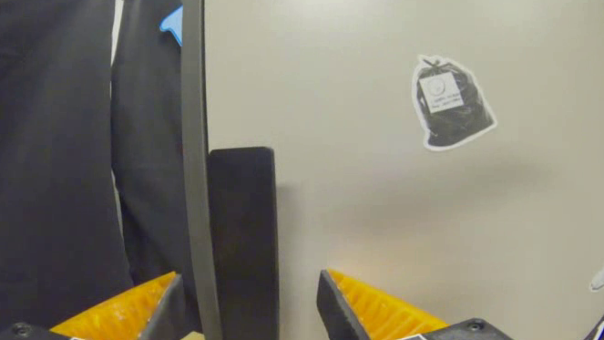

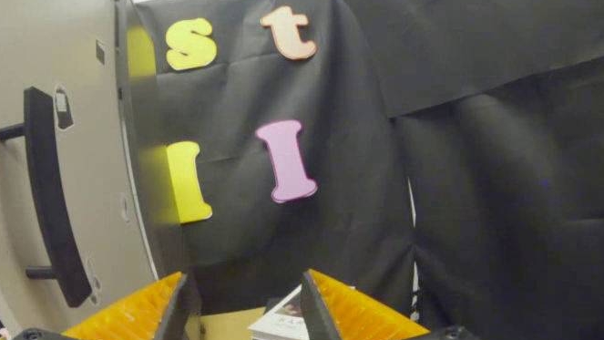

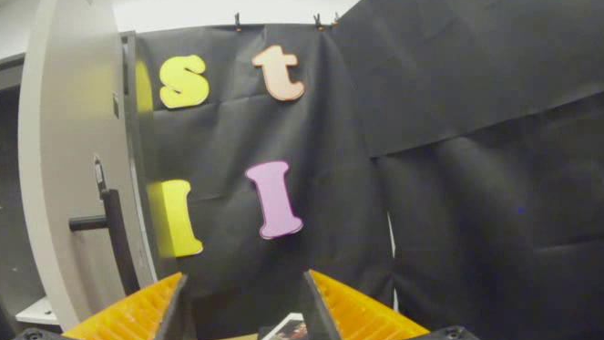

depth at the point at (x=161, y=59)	17.9 in
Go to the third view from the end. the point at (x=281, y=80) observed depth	6.4 in
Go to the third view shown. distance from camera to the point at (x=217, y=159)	18.1 in
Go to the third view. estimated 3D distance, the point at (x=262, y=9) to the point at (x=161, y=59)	17.3 in
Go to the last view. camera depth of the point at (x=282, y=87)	19.7 in
